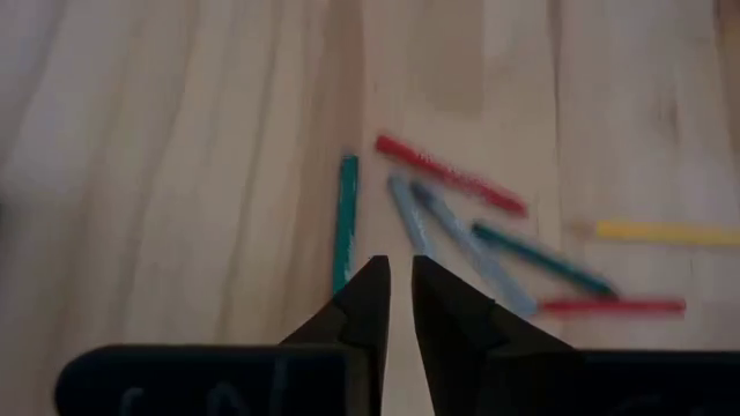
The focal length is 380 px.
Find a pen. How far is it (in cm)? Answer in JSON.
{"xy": [523, 304], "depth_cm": 18.3}
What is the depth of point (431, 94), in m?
0.20
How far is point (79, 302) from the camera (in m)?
0.14
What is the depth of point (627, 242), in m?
0.21
